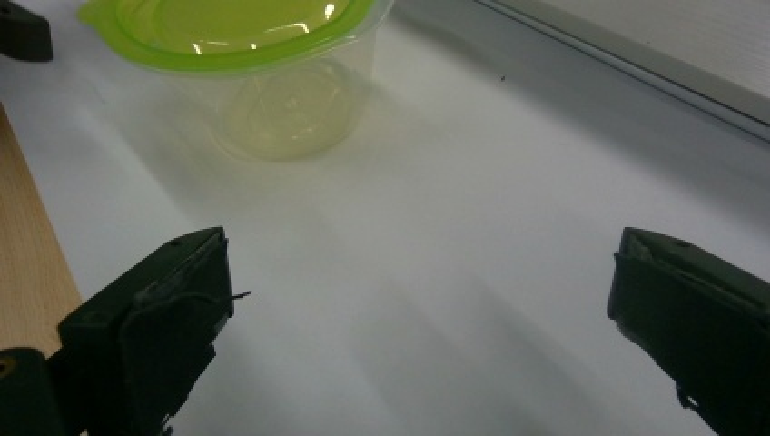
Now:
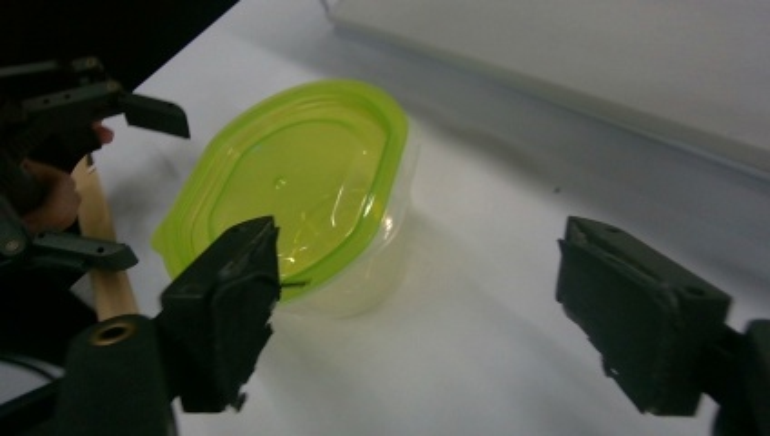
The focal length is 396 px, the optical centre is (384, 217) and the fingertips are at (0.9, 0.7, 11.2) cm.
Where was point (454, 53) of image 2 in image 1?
out of view
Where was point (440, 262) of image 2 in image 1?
[391, 123]
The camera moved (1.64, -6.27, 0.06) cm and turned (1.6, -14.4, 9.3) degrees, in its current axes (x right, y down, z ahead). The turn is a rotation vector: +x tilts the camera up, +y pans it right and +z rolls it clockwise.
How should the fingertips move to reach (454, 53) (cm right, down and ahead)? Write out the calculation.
Same point in image 1: out of view, so can't triangulate
Depth by eye ≈ 22.6 cm
Right of the camera = (x - centre x) × depth / focal length = (454 - 384) × 22.6 / 396 = 4.0 cm
Down from the camera = (y - centre y) × depth / focal length = (53 - 217) × 22.6 / 396 = -9.4 cm
From the fingertips = (right, down, depth) - fingertips = (4.0, -9.4, 22.6) - (0.9, 0.7, 11.2) = (3.1, -10.1, 11.4) cm
Between the fingers? no
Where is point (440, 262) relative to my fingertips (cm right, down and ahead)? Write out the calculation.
Same point in image 1: (391, 123)
Lens distortion: small
With the camera's turn undone = (391, 123) rotated by (-1.6, 14.4, -9.3) degrees = (477, 124)
Shift in y = 124 - 262 = -138 px
Pixels from centre = 124 - 217 = -93 px
Depth = (focal length × move down - pixels from centre × move ahead) / shift = (396 × (-6.27) - (-93) × 0.06) / (-138) = (-2482.92 - (-5.58)) / (-138) = -2477.34 / (-138) = 18.0 cm
Right of the camera = (x - centre x) × depth / focal length = (440 - 384) × 18.0 / 396 = 2.5 cm
Down from the camera = (y - centre y) × depth / focal length = (262 - 217) × 18.0 / 396 = 2.0 cm
From the fingertips = (right, down, depth) - fingertips = (2.5, 2.0, 18.0) - (0.9, 0.7, 11.2) = (1.6, 1.3, 6.8) cm
Between the fingers? no
